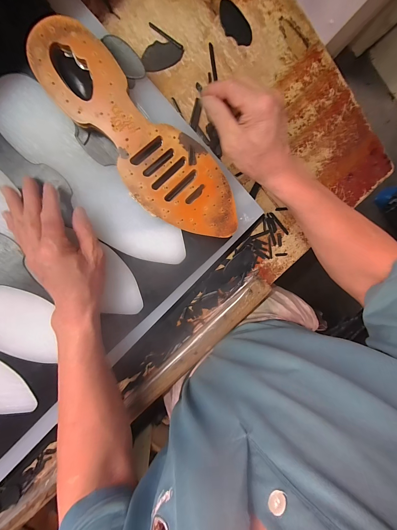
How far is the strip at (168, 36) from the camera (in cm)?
30.7
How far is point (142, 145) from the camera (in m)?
0.268
